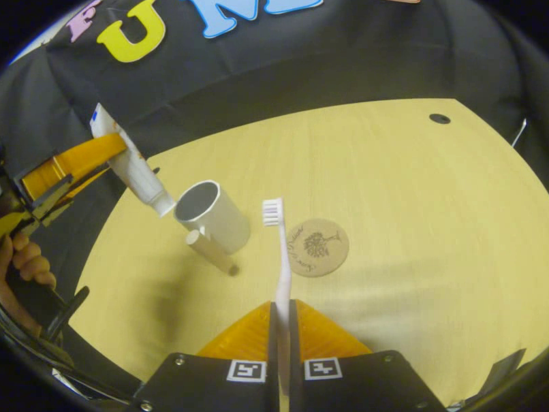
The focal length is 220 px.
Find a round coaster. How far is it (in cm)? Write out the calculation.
Pixel: (319, 244)
Edges: (288, 252), (348, 242)
Size in the image = √((348 - 288)² + (252 - 242)²) = 61 px
Physical size ≈ 7.9 cm
Distance from the camera = focal length × physical size / size in the image = 220 × 7.9 / 61 = 28.5 cm
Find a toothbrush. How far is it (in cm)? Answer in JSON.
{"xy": [273, 205], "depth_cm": 15.4}
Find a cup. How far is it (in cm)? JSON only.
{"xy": [207, 212], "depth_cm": 24.1}
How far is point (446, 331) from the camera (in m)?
0.151
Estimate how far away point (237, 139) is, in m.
0.573
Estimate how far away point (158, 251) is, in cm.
35.6
